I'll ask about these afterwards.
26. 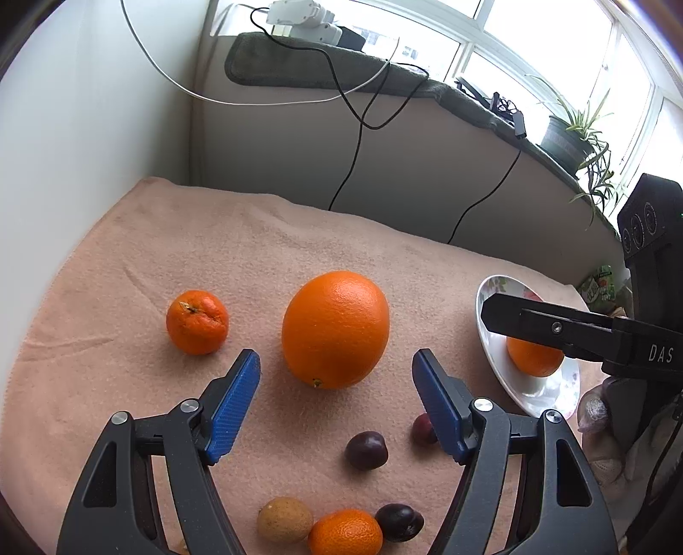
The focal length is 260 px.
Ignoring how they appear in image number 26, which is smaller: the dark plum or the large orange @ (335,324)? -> The dark plum
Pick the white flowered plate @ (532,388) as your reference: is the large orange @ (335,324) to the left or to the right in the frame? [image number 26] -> Left
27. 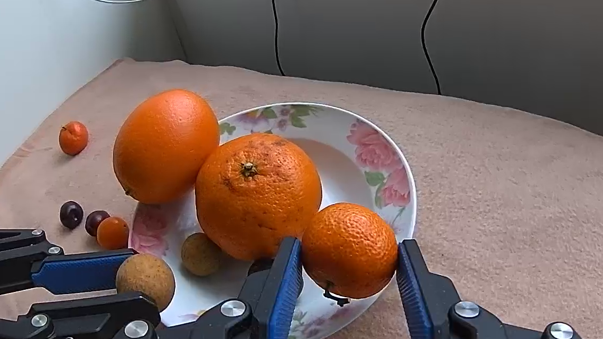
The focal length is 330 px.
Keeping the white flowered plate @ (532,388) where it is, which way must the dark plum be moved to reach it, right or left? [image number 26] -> Right
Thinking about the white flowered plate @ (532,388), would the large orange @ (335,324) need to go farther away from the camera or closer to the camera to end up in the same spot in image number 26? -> Farther
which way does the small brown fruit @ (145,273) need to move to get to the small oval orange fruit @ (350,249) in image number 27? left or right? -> Right
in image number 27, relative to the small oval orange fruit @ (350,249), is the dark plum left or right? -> Left
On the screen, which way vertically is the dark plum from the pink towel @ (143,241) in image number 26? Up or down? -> Down
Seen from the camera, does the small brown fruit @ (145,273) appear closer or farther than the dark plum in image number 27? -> Closer
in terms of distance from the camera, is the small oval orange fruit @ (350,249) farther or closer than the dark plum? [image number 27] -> Closer
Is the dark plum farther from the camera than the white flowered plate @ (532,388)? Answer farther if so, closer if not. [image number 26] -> Closer
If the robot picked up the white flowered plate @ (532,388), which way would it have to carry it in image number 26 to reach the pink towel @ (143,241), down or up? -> Up
